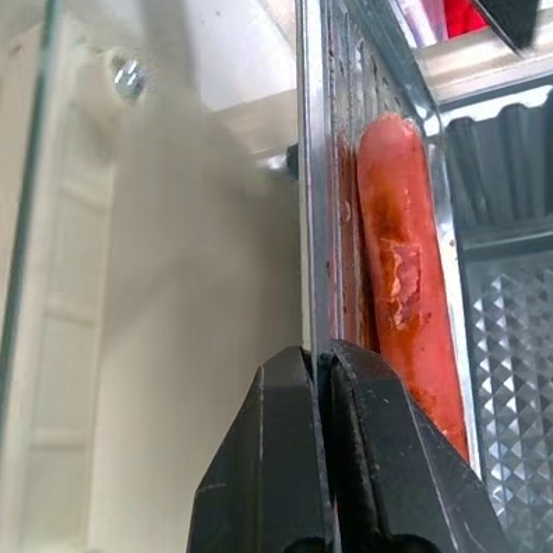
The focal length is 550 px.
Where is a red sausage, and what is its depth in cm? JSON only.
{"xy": [394, 180], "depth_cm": 12.5}
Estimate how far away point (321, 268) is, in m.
0.10
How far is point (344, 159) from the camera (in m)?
0.13
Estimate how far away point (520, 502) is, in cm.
32.9
